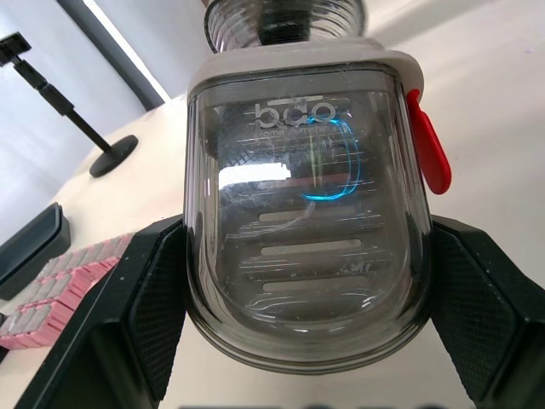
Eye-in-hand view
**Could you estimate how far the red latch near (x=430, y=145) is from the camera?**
97 mm

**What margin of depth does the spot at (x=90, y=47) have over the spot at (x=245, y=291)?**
874 mm

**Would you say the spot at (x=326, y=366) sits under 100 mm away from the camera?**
yes

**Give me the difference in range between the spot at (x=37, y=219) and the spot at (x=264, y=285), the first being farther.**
384 mm

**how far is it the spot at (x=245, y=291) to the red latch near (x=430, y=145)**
67 mm

